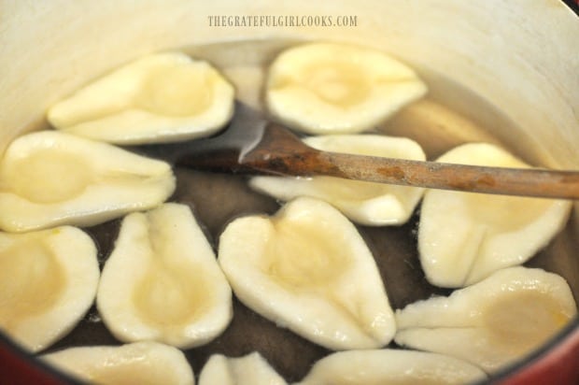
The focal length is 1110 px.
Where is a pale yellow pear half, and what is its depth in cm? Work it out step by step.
Location: (148, 103)
Edge pixels: (48, 116), (233, 92)
Apparent size = √((233 − 48)² + (116 − 92)²) = 187 px
Actual size ≈ 8.2 cm
Depth = focal length × actual size / apparent size = 1110 × 8.2 / 187 = 48.7 cm
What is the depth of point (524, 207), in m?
0.452
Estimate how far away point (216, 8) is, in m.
0.512
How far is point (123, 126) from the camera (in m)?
0.469
